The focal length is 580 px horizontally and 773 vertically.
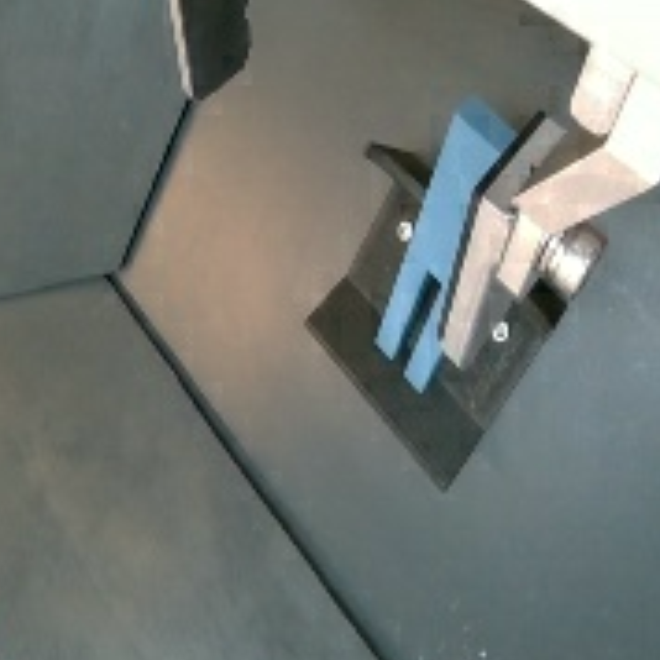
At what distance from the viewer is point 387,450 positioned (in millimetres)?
410

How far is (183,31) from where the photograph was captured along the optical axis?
0.478 ft

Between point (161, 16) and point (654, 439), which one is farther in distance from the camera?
point (161, 16)

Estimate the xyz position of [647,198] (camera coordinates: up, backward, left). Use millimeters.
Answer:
(55, -324, -175)

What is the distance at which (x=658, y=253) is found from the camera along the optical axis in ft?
1.07

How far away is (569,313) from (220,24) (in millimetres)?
265

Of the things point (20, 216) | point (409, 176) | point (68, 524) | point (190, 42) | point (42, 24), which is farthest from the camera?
point (20, 216)

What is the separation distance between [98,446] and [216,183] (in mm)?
184

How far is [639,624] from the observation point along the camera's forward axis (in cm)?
35.0

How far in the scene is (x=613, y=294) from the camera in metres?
0.34

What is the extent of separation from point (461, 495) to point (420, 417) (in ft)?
0.18

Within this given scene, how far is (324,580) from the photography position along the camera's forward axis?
0.44 meters

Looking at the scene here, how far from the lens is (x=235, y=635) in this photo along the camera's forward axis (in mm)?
417

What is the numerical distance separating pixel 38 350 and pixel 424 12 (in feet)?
1.21

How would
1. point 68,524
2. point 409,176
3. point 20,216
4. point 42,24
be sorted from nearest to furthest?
point 409,176 < point 42,24 < point 68,524 < point 20,216

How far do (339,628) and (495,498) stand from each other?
0.14 meters

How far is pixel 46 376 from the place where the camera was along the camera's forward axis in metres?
0.47

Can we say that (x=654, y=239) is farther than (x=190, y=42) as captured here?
Yes

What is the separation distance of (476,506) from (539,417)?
0.06 metres

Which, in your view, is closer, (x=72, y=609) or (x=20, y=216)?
(x=72, y=609)

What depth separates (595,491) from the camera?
1.159ft

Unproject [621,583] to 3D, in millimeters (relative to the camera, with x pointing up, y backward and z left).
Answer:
(-112, -352, -171)

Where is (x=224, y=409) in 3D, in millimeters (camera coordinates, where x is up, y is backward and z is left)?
(-48, -470, 86)
